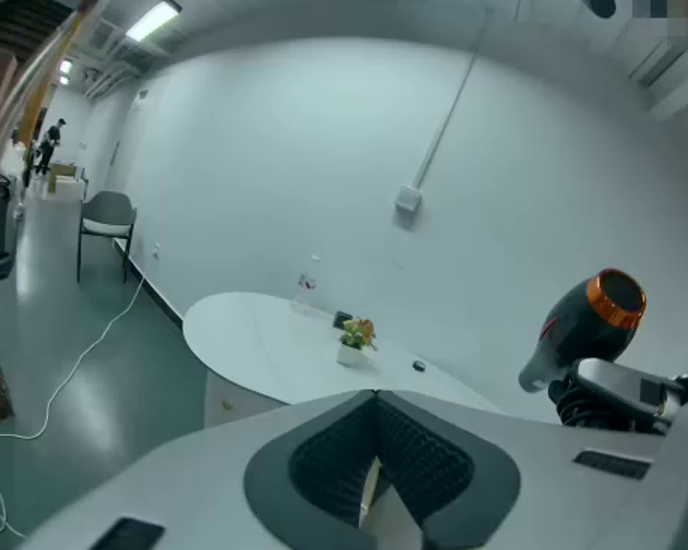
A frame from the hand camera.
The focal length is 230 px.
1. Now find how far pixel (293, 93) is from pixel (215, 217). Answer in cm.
81.6 cm
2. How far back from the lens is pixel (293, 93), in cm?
104.5 cm
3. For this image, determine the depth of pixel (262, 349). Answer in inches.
23.9 in
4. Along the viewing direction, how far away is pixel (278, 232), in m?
1.119 m
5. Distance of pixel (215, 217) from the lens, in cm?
127.0 cm
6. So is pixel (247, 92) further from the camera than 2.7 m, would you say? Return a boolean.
false
